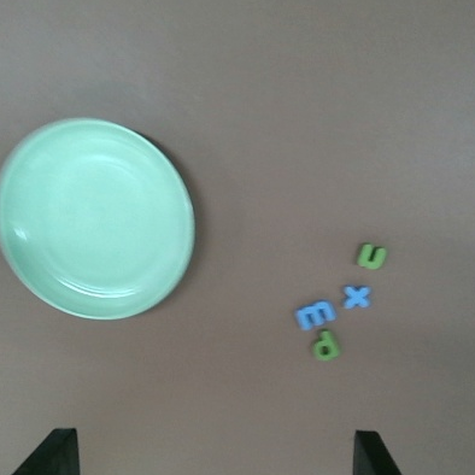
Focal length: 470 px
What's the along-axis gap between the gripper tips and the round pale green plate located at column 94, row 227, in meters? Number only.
0.331

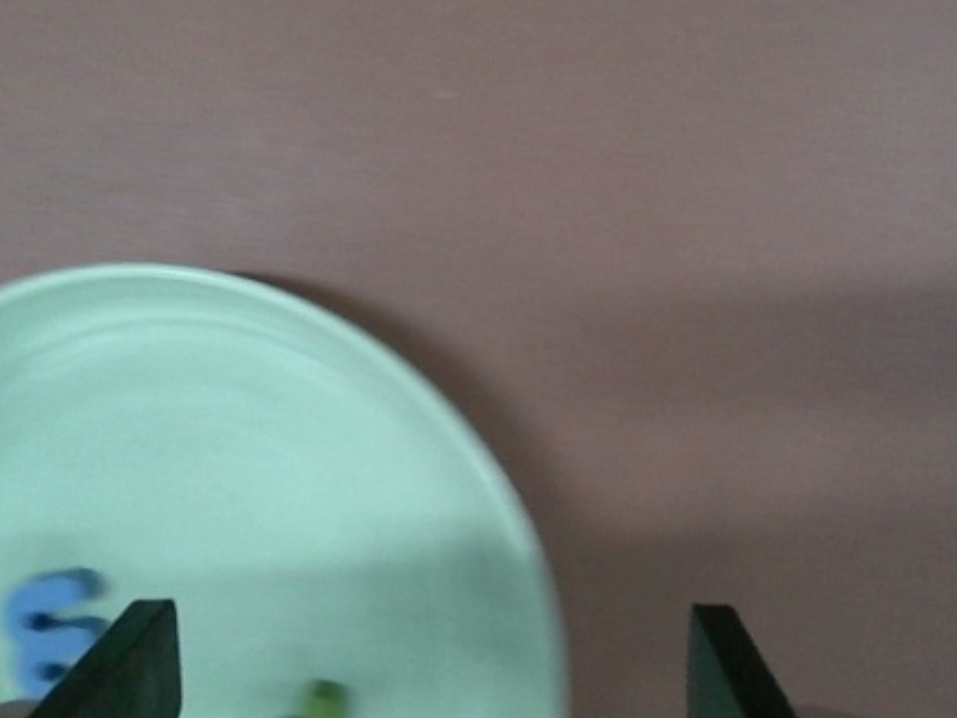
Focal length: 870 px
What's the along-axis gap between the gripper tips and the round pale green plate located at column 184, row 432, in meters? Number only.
0.067

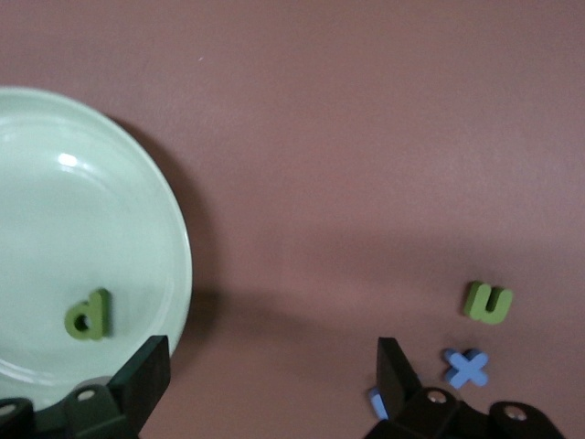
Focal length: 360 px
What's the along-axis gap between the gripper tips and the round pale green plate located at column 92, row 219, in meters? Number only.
0.062

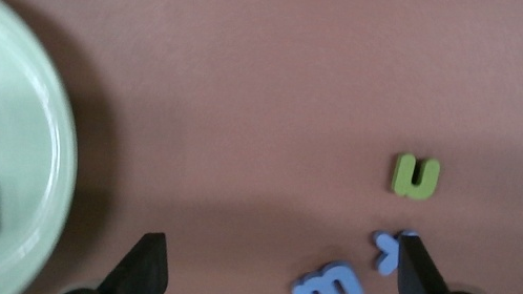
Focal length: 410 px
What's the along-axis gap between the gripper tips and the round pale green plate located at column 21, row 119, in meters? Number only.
0.071

